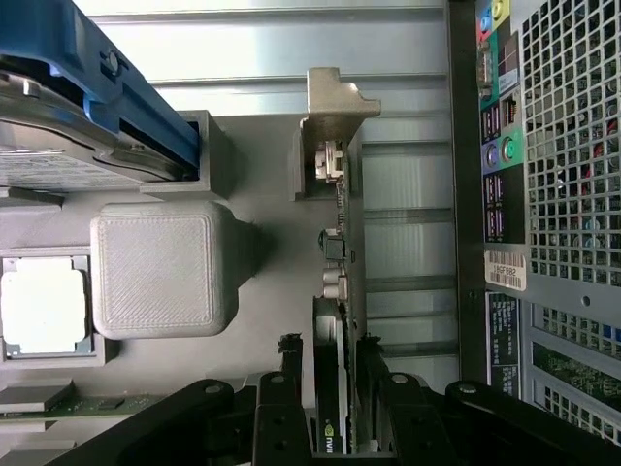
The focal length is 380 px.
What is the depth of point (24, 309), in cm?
19.7
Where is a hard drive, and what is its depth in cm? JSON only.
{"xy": [57, 165], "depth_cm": 13.2}
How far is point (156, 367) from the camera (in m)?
0.215
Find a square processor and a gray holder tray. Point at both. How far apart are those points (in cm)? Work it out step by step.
Square processor: pixel (44, 310), depth ≈ 19.7 cm
Gray holder tray: pixel (261, 194), depth ≈ 21.6 cm
Difference across the image ≈ 12.7 cm
Depth difference = 21.6 − 19.7 = 1.9 cm
Total distance = √(difference across the image² + depth difference²) = √(12.7² + 1.9²) = 12.8 cm
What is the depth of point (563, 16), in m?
0.142
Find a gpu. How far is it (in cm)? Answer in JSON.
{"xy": [342, 290], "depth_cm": 14.7}
